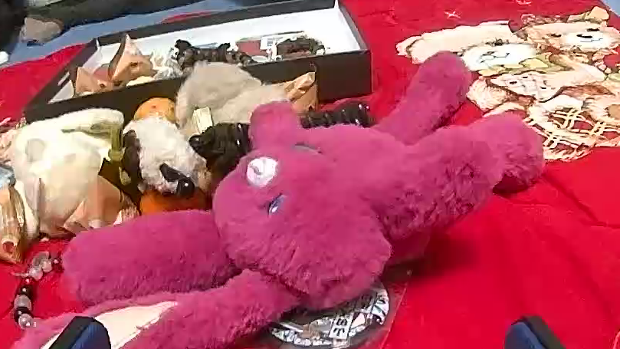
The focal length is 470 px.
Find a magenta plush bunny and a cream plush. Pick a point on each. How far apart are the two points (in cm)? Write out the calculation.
Magenta plush bunny: pixel (310, 215), depth ≈ 17.4 cm
Cream plush: pixel (64, 154), depth ≈ 25.6 cm
Offset across the image ≈ 14.9 cm
Depth offset = 25.6 - 17.4 = 8.2 cm
Total distance = √(offset across the image² + depth offset²) = √(14.9² + 8.2²) = 17.0 cm
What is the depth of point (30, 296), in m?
0.217
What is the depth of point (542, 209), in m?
0.227
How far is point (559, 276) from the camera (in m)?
0.185
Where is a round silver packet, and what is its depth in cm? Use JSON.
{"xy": [332, 315], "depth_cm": 18.7}
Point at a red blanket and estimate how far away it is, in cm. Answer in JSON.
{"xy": [616, 277], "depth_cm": 17.5}
